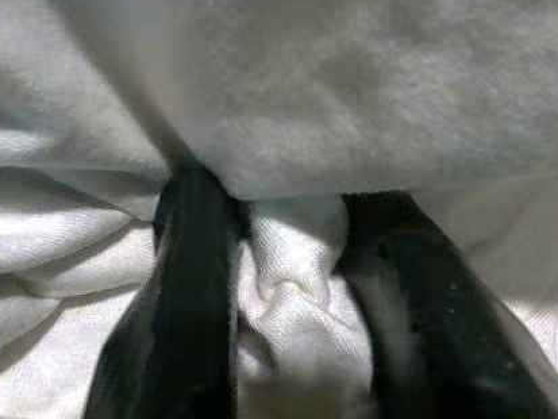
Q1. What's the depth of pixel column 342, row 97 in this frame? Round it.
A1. approximately 6 cm

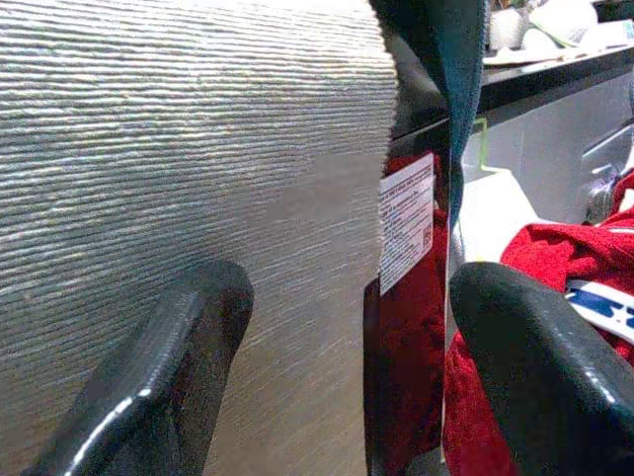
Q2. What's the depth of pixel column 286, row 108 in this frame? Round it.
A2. approximately 11 cm

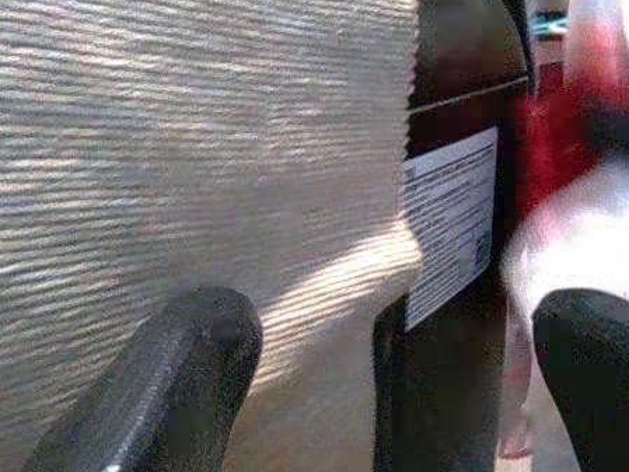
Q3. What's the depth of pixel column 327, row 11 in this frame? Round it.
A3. approximately 11 cm

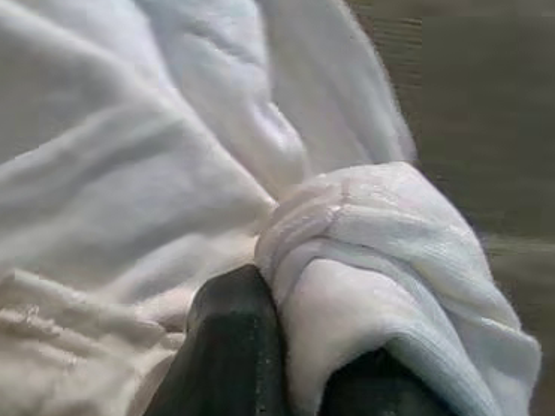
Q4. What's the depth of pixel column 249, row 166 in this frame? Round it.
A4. approximately 12 cm

